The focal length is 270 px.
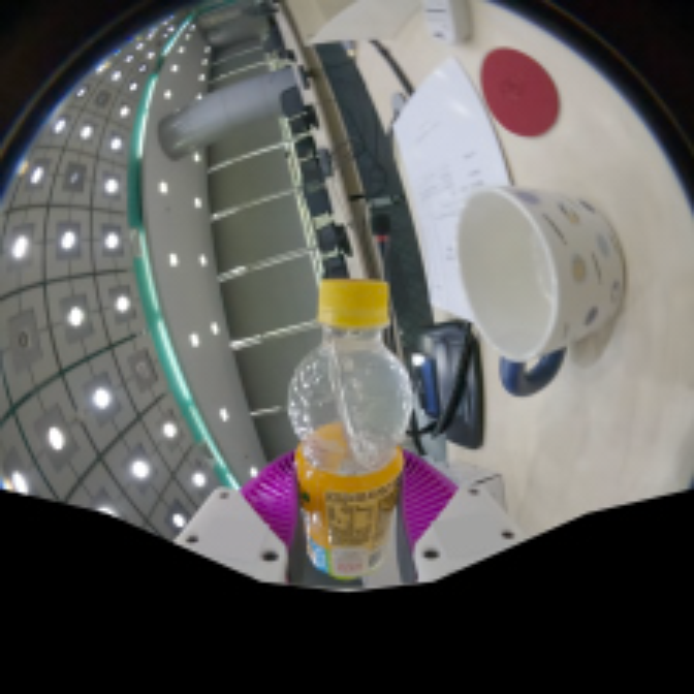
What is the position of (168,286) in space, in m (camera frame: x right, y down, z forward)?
(-2.378, -0.793, 2.969)

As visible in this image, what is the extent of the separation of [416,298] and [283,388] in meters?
3.91

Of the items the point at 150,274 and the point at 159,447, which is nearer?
the point at 159,447

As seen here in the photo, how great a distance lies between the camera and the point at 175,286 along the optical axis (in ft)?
10.33

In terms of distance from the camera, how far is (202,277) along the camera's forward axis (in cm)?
410.4

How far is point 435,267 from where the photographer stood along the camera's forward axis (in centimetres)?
34.9

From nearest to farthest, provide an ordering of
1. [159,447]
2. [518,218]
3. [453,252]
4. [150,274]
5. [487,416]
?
[518,218] → [453,252] → [487,416] → [159,447] → [150,274]

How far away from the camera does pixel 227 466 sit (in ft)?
11.04

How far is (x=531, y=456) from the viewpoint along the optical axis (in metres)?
0.23

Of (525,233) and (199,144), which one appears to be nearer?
(525,233)

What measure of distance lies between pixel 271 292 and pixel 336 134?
3.92 m

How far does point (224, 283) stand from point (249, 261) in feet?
2.12

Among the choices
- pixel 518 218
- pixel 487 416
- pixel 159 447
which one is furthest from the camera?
pixel 159 447

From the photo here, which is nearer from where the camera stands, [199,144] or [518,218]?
[518,218]

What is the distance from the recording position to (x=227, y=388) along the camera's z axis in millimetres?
4192

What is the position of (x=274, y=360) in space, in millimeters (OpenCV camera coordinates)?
(-1367, 275, 4937)

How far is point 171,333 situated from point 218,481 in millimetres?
2071

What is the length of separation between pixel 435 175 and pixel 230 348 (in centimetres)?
507.7

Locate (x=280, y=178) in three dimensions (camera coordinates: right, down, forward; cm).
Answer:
(-137.2, -343.7, 464.8)

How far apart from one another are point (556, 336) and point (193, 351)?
3.97m

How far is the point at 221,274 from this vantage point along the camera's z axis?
476.8 cm

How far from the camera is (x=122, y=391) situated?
1.80 m

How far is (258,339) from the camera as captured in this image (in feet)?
16.05
